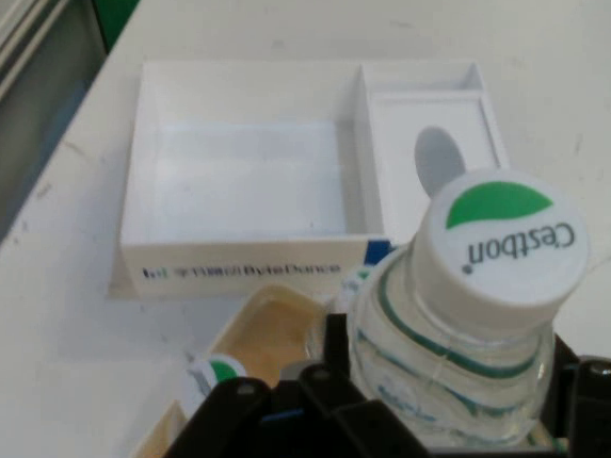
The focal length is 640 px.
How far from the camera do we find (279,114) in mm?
623

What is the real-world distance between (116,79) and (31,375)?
1.055 ft

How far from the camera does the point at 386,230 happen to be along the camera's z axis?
47.7 cm

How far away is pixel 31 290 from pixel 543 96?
1.712 ft

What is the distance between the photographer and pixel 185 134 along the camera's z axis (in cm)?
62.4

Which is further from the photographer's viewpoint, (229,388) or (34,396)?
(34,396)

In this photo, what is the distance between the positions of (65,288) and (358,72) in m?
0.312

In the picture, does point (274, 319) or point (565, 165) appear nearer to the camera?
point (274, 319)

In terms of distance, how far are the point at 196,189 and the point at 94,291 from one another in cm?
12.9

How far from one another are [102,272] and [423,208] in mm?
265

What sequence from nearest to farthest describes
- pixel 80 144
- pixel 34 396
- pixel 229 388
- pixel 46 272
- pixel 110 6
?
pixel 229 388, pixel 34 396, pixel 46 272, pixel 80 144, pixel 110 6

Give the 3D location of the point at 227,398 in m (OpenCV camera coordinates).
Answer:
(-0.016, 0.034, 0.130)

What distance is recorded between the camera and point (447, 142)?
53.5 cm

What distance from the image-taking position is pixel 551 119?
651 millimetres

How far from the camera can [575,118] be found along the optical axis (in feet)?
2.136

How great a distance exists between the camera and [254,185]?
0.590m

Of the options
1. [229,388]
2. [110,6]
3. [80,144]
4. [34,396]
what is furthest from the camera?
[110,6]

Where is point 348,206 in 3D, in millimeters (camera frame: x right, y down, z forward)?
(38, -21, 579)

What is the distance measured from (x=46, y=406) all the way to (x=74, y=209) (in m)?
0.177

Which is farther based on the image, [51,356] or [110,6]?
[110,6]

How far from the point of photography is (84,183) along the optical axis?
1.923 ft

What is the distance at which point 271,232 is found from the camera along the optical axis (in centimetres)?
56.0

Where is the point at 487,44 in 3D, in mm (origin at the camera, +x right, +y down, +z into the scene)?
(202, -205, 717)
